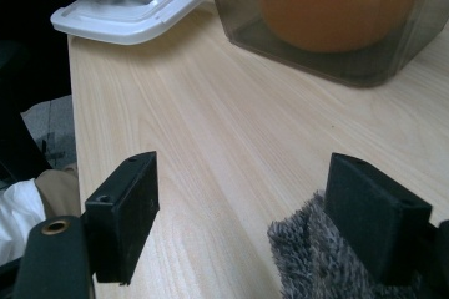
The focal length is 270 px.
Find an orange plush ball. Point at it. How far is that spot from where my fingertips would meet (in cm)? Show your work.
Where the fingertips would meet: at (237, 165), depth ≈ 11.2 cm
Orange plush ball: at (331, 26), depth ≈ 20.9 cm
Ahead = object depth - fingertip depth = 20.9 - 11.2 = 9.7 cm
Right of the fingertips ≈ 8.1 cm
Down from the fingertips ≈ -10.2 cm
Total distance = √(ahead² + right² + down²) = √(9.7² + 8.1² + (-10.2)²) = 16.2 cm
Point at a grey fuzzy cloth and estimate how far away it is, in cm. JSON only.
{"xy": [321, 268], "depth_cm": 10.4}
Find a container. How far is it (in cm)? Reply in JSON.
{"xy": [351, 40], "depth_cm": 20.7}
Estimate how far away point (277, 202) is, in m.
0.180
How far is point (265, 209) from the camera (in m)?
0.179
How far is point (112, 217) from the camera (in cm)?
6.6
